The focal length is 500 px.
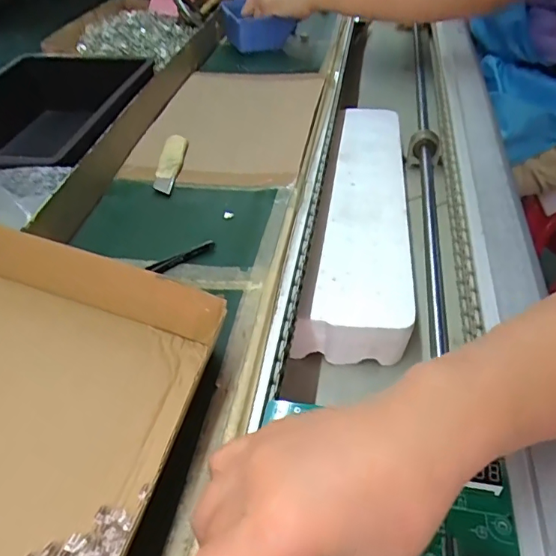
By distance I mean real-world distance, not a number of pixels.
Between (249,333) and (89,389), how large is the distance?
0.351 ft

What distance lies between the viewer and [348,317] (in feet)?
1.406

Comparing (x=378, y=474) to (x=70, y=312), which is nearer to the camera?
(x=378, y=474)

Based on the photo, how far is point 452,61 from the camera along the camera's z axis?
2.464 ft

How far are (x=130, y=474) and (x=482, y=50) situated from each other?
99.7 cm

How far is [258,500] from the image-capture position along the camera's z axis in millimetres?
184

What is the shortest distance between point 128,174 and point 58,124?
37.9cm

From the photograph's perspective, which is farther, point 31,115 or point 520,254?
point 31,115

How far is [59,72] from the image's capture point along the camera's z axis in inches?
29.41

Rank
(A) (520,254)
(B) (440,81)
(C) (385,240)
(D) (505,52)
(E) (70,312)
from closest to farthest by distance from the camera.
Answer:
1. (E) (70,312)
2. (A) (520,254)
3. (C) (385,240)
4. (B) (440,81)
5. (D) (505,52)

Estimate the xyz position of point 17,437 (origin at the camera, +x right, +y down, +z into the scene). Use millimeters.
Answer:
(-146, 90, 278)

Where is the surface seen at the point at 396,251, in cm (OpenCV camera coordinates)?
(12.3, -2.8, 51.5)

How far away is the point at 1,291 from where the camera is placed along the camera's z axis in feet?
1.078

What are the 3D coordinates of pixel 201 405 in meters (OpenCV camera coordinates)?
(-0.046, 0.077, 0.298)

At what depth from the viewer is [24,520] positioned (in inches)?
9.92

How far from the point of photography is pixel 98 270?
31.8 cm

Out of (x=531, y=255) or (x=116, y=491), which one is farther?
(x=531, y=255)

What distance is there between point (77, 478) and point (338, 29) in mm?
809

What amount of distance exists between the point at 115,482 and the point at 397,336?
0.832 ft

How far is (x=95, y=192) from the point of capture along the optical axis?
47.4 cm

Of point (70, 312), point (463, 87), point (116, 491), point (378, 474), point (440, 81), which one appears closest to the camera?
point (378, 474)

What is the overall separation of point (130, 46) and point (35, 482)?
960 mm

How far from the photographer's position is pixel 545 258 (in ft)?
3.988
